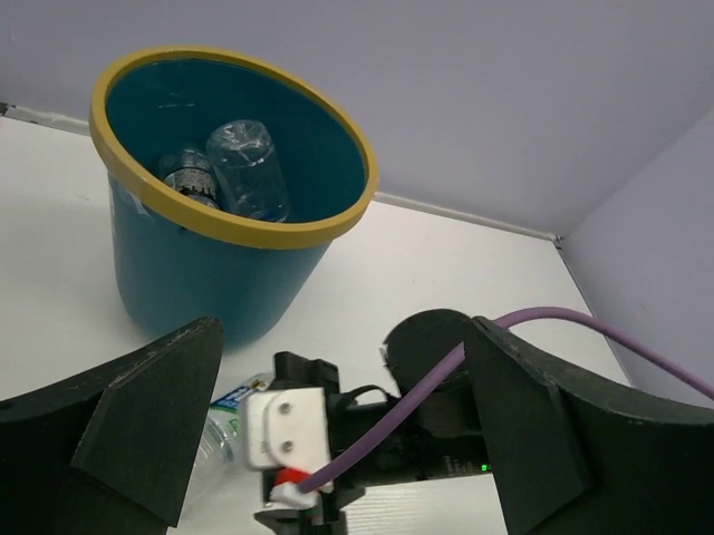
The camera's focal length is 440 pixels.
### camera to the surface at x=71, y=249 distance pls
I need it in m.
around 0.539 meters

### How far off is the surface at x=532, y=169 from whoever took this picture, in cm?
around 92.8 centimeters

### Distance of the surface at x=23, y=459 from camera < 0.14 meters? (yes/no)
yes

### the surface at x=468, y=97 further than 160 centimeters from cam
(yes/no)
no

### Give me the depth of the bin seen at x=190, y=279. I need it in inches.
around 14.9 inches

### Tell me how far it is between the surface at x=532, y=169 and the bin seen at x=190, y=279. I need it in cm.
around 78.8 centimeters

